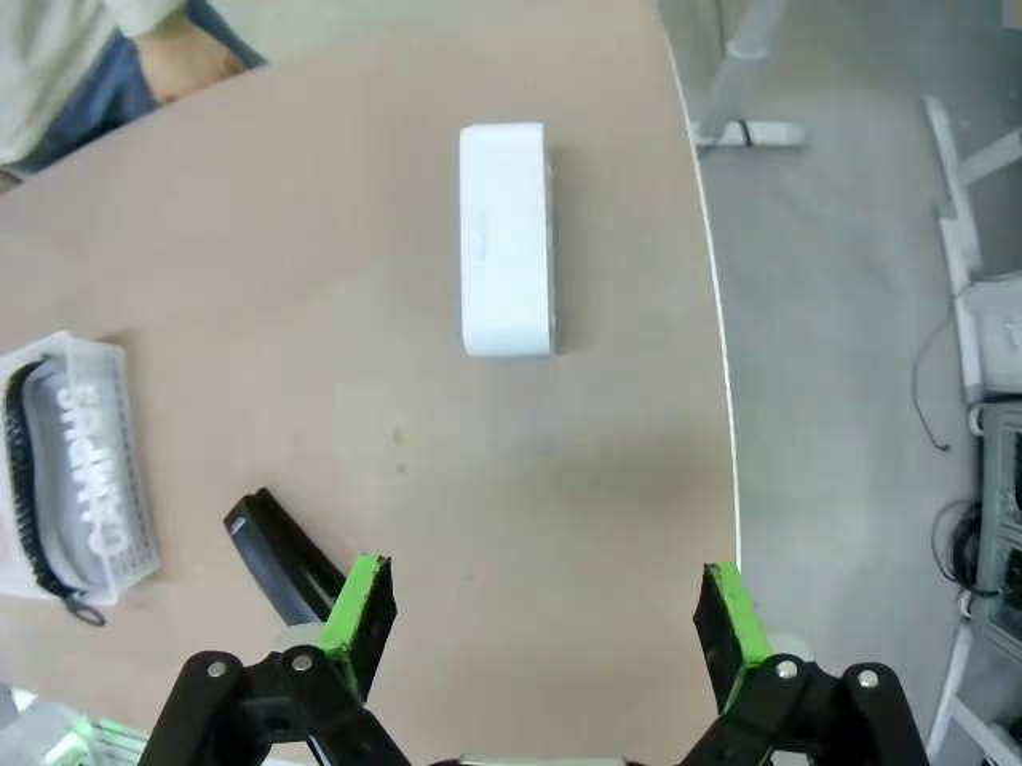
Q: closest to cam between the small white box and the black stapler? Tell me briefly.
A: It's the small white box.
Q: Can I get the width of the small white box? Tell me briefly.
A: About 0.050 metres across.
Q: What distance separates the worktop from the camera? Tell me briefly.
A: 0.370 metres from the camera.
